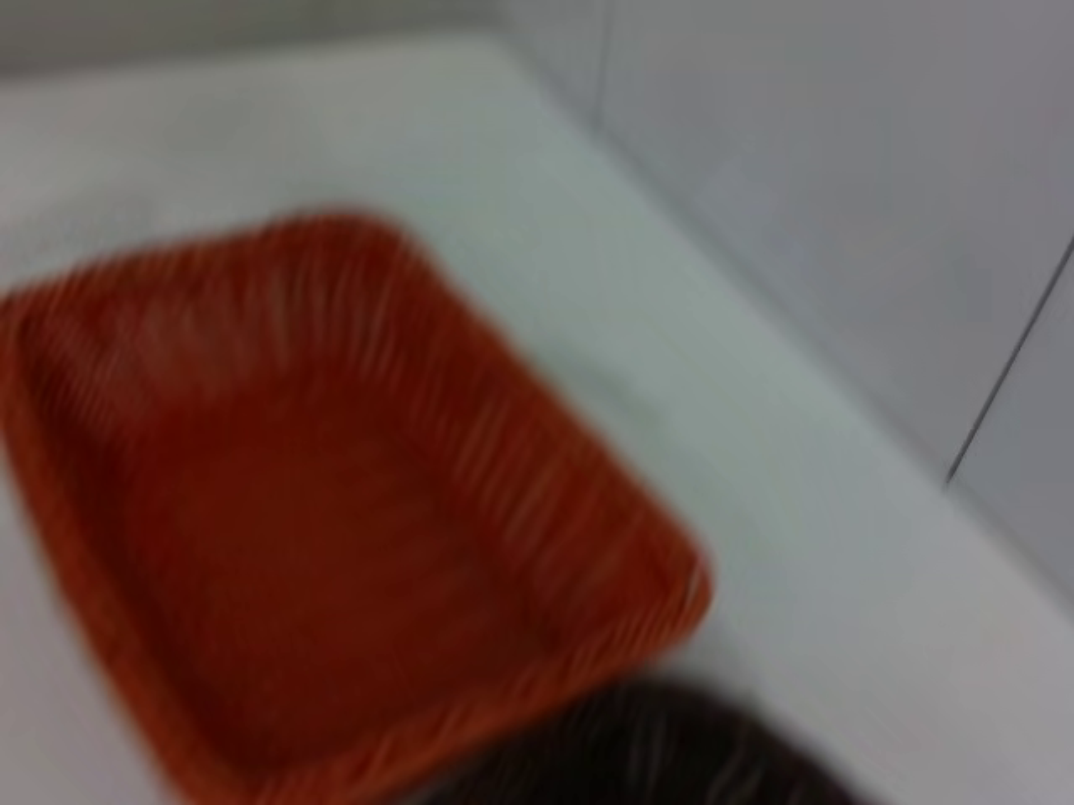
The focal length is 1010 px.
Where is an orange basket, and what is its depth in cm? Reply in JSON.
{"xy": [344, 552], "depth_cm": 46.5}
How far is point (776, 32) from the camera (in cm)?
55.4
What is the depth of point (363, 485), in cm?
49.4
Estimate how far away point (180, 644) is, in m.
0.42
